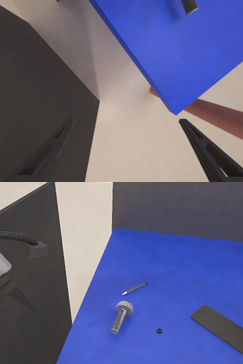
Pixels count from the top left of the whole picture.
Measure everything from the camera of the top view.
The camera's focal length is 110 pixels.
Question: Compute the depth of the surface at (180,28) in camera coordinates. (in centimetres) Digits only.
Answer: 20.8

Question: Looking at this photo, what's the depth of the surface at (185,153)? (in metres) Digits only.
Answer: 1.276

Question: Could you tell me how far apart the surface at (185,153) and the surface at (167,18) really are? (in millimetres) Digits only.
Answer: 1532

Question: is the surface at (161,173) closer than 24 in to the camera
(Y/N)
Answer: N.

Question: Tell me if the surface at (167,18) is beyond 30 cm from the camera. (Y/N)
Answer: N.

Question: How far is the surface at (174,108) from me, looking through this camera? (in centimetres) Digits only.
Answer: 23.7

